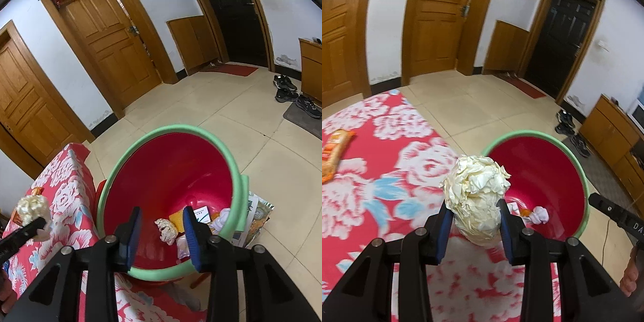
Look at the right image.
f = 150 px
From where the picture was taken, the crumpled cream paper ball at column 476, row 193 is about 3.8 inches away.
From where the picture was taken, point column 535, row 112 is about 61.8 inches away.
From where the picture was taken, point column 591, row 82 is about 57.2 inches away.
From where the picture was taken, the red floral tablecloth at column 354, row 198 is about 5.1 inches away.
